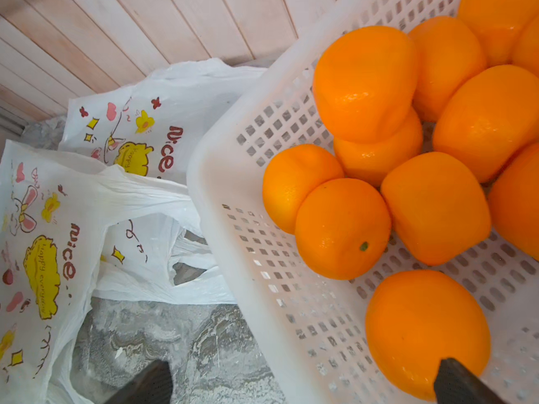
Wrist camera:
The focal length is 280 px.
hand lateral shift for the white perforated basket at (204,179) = Left 8 centimeters.
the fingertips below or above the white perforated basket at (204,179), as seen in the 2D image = Below.
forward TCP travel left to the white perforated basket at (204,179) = 14 centimeters.
